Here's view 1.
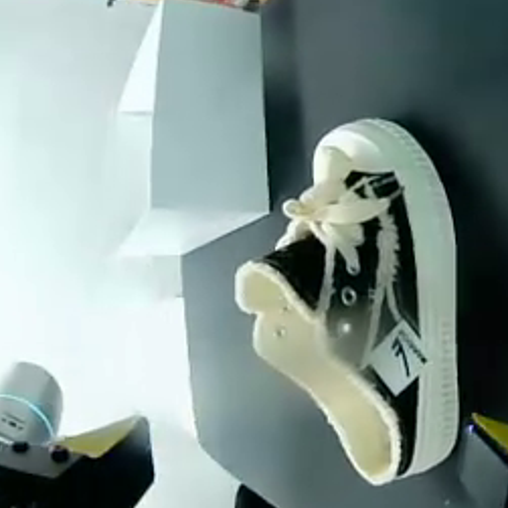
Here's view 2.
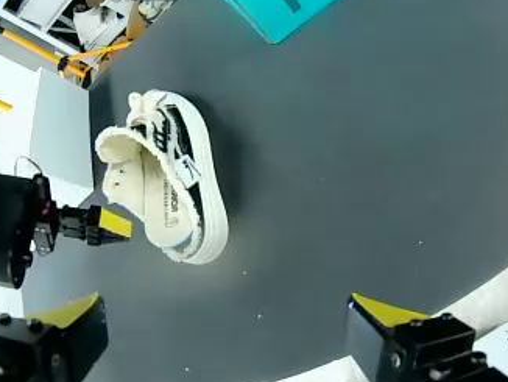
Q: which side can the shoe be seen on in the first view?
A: right
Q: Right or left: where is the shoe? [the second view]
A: left
